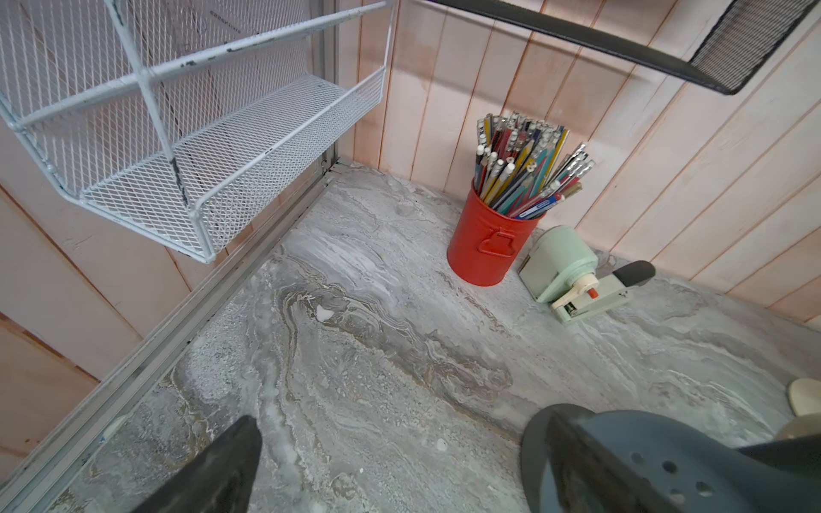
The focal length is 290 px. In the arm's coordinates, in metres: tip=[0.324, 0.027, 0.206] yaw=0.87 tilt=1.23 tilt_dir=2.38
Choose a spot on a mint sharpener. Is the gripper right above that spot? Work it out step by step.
Mint sharpener: pixel (565, 266)
Spot straight below the gripper: (364, 498)
Offset right in the image ≈ 0.215 m
Offset up in the image ≈ 0.200 m
Image right, in the arm's axes = (cos(yaw), sin(yaw)) = (cos(0.87), sin(0.87)) = (0.645, 0.764)
Image up, in the arm's axes = (-sin(yaw), cos(yaw)) = (-0.764, 0.645)
Move = offset right · image right + offset up · image up = 0.215 · (0.645, 0.764) + 0.200 · (-0.764, 0.645) = (-0.014, 0.293) m
Goal = tip + move = (0.324, 0.027) + (-0.014, 0.293) = (0.310, 0.320) m
Distance to move = √((-0.014)² + 0.293²) = 0.293 m
Lined up (within 0.02 m)? 0.293 ≥ 0.02, so no
